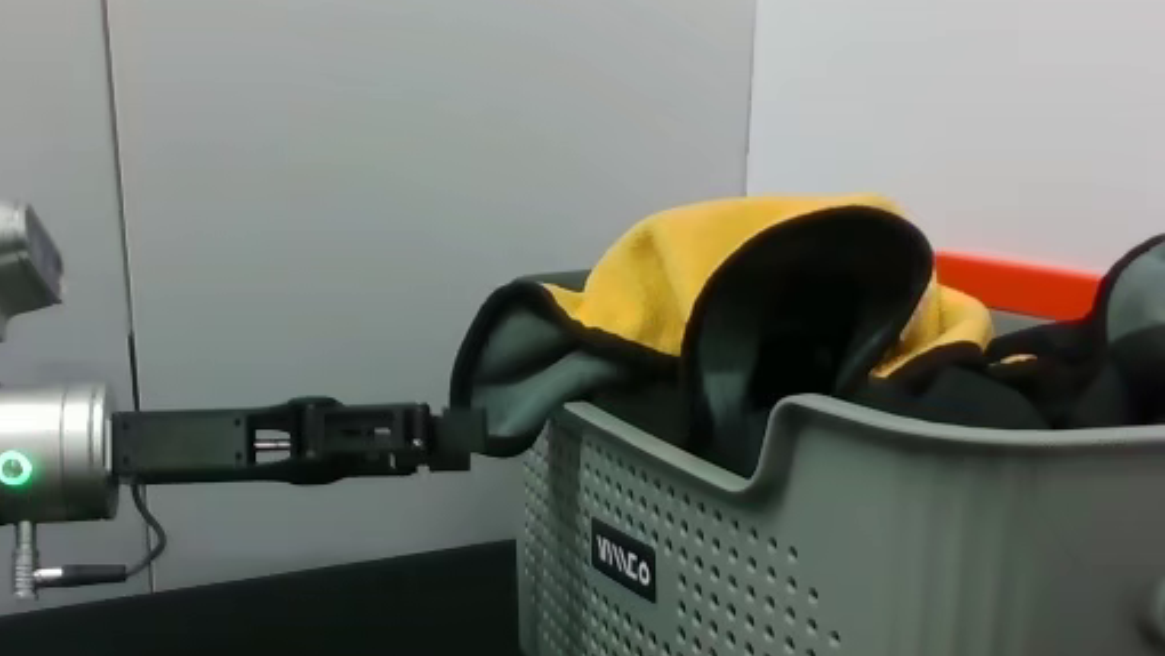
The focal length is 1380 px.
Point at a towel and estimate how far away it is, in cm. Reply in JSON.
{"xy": [734, 314], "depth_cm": 49.8}
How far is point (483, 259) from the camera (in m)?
0.830
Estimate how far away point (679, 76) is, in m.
0.846
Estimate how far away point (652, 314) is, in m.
0.559
